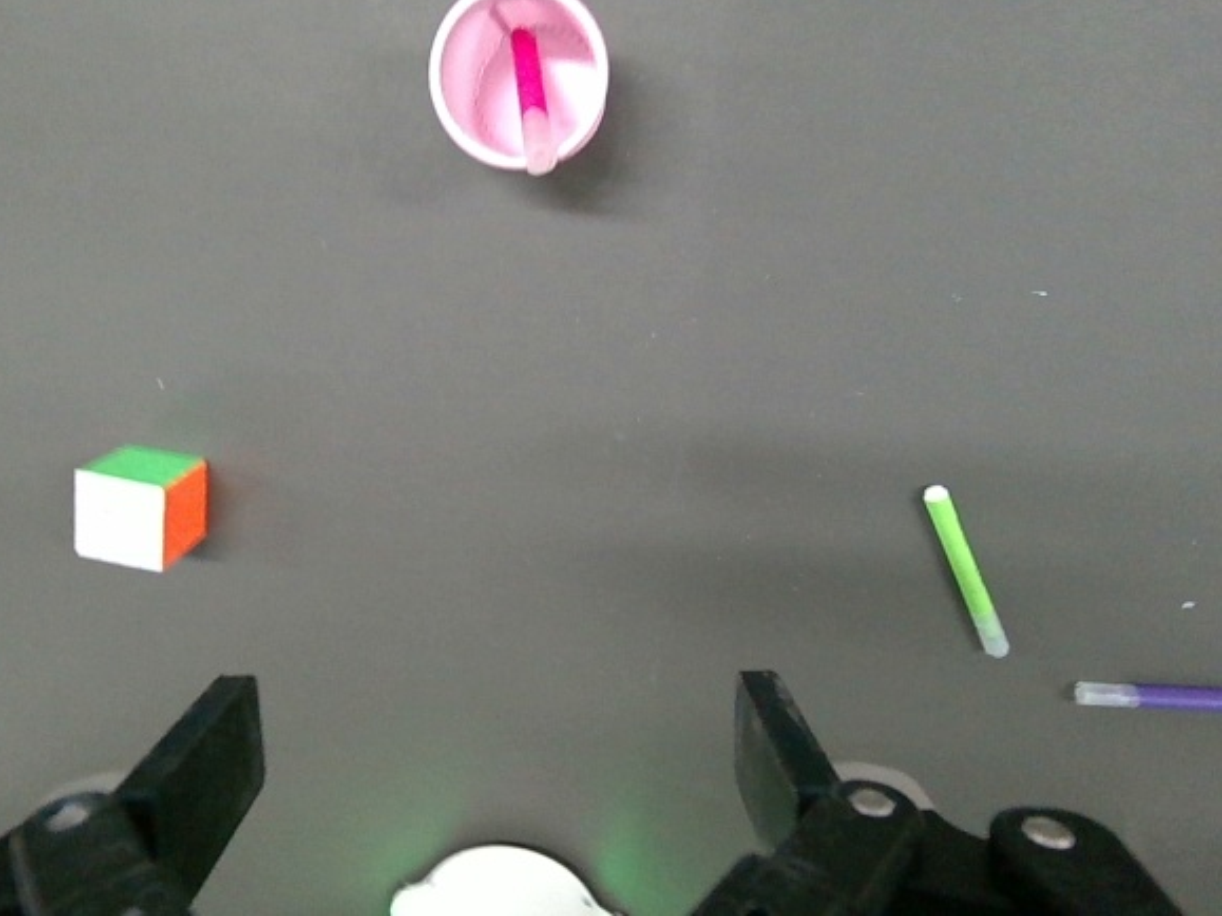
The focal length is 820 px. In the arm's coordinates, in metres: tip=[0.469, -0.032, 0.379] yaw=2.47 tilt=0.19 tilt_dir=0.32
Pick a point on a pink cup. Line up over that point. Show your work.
Pink cup: pixel (484, 85)
Spot straight below the gripper: (597, 370)
Gap right in the image ~ -0.067 m
Gap up in the image ~ 0.177 m
Image right, in the arm's axes = (cos(yaw), sin(yaw)) = (cos(2.47), sin(2.47)) = (-0.783, 0.622)
Image up, in the arm's axes = (-sin(yaw), cos(yaw)) = (-0.622, -0.783)
Move = gap right * image right + gap up * image up = -0.067 * (-0.783, 0.622) + 0.177 * (-0.622, -0.783) = (-0.058, -0.180) m
Goal = tip + move = (0.469, -0.032) + (-0.058, -0.180) = (0.411, -0.212) m
Length of the move = sqrt((-0.058)**2 + (-0.180)**2) = 0.189 m
Lined up before moving (within 0.02 m)? 0.189 >= 0.02, so no
